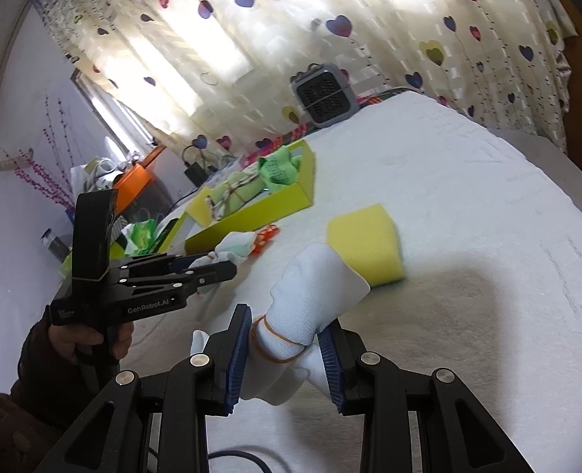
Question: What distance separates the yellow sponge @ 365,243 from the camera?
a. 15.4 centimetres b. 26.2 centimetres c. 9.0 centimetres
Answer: a

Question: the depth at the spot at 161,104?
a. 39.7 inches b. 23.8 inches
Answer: b

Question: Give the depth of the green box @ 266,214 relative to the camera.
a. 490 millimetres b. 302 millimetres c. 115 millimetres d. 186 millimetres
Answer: b

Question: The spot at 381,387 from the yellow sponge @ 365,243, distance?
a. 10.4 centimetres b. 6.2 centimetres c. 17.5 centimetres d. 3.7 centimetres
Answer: a

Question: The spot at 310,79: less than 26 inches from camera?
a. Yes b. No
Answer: a

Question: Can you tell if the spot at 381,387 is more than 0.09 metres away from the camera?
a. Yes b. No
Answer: b

